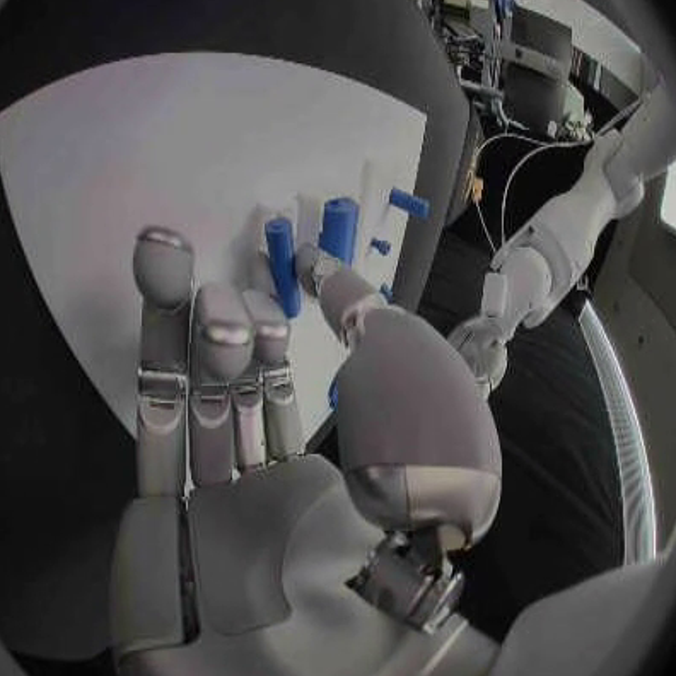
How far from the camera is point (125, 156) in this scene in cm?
5.2

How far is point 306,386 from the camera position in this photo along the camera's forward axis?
0.881 feet

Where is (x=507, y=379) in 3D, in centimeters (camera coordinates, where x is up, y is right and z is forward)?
(-20.6, 102.2, 117.4)

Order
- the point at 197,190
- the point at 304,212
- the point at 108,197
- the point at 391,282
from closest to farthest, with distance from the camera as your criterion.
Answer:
the point at 108,197 → the point at 197,190 → the point at 304,212 → the point at 391,282

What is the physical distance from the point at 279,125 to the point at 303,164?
29mm

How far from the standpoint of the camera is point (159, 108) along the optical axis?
0.054 metres

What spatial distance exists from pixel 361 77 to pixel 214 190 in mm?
142

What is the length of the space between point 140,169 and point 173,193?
0.018 m

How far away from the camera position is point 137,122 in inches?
1.95

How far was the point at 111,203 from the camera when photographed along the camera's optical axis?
0.180ft

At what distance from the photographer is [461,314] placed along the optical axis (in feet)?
4.902

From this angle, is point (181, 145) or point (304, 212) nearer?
point (181, 145)

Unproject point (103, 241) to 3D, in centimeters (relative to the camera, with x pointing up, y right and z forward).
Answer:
(3.1, -9.4, 5.7)

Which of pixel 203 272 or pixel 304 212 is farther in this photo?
pixel 304 212

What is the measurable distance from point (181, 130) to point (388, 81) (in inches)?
7.73

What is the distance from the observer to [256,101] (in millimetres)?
87

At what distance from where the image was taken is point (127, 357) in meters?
0.084

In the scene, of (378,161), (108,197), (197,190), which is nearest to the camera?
(108,197)

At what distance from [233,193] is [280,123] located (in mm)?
44

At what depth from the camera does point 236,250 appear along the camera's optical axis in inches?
4.64

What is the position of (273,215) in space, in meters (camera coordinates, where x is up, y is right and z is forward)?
(0.061, -0.039, 0.130)

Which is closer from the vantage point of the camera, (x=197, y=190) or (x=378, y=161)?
(x=197, y=190)
